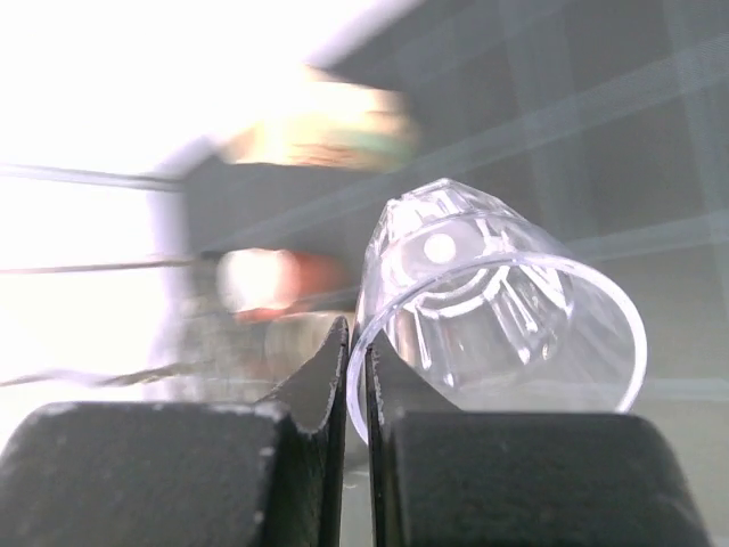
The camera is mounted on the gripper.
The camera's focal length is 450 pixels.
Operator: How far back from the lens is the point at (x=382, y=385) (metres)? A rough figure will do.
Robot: 0.09 metres
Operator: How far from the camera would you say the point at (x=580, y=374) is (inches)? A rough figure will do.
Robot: 6 inches
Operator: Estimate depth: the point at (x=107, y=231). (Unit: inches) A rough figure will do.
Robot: 33 inches
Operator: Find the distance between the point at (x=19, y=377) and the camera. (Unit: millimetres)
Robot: 721 millimetres
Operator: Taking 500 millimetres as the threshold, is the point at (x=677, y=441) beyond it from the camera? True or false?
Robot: false
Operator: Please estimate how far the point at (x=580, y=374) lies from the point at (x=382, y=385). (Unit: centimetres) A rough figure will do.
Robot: 9 centimetres
